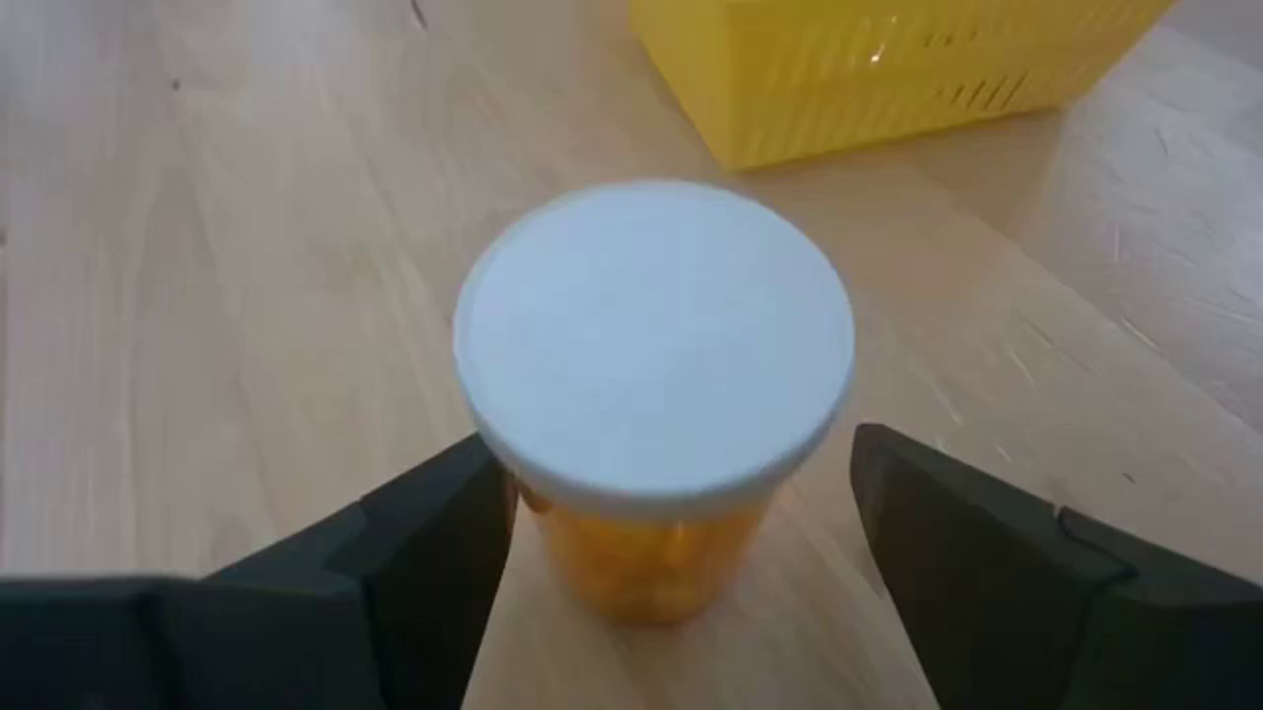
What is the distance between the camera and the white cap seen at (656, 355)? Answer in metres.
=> I'd estimate 0.071 metres.
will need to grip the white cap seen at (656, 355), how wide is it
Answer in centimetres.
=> It's about 4.3 centimetres across.
